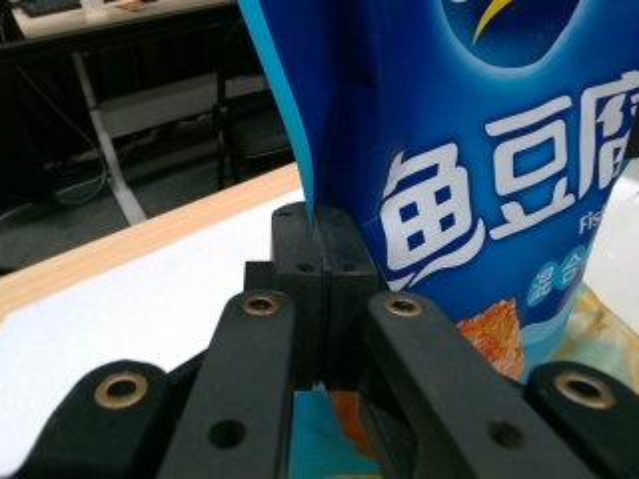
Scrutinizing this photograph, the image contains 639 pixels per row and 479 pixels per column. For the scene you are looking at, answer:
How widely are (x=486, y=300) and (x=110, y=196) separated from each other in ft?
6.071

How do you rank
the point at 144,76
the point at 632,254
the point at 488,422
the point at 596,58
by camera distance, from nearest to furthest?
the point at 488,422
the point at 596,58
the point at 632,254
the point at 144,76

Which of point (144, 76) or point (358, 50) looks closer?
point (358, 50)

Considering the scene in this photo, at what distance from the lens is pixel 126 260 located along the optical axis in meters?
0.480

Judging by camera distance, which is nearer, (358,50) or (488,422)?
(488,422)

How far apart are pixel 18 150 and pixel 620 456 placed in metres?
1.768

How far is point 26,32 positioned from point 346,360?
131.7 centimetres

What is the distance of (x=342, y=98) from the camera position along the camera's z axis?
0.309 ft

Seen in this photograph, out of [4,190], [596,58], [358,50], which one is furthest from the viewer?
[4,190]

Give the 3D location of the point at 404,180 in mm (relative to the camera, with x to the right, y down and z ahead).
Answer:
(22, -15, 115)

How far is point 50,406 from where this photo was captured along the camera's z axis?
0.328m

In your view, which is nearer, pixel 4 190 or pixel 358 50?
pixel 358 50

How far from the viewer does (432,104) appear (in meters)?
0.122

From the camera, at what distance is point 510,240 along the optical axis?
0.512 feet

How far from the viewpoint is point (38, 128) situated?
168.6cm

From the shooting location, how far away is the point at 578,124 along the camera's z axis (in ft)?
0.490

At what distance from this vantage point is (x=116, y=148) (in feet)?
6.152

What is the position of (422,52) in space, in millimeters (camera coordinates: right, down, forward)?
(22, -41, 97)

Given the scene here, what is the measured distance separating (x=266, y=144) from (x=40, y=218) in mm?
1085

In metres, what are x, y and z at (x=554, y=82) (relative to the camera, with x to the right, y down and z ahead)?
(0.070, -0.047, 0.137)

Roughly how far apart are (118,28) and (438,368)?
3.797ft

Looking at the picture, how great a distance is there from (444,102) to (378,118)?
38 mm

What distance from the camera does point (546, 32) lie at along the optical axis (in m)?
0.130
